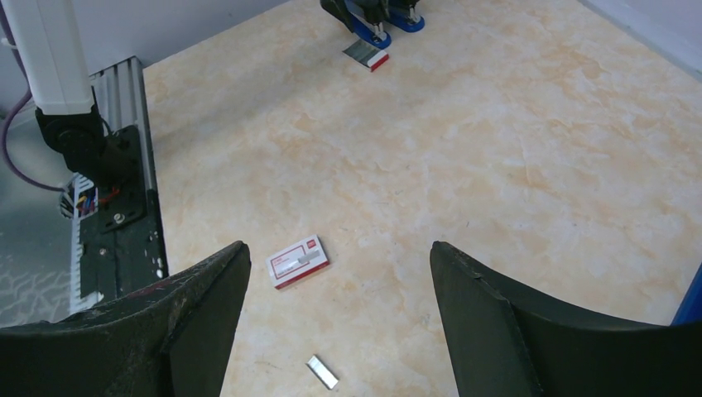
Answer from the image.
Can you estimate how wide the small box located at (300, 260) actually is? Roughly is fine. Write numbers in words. four centimetres
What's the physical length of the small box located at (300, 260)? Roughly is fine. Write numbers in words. seven centimetres
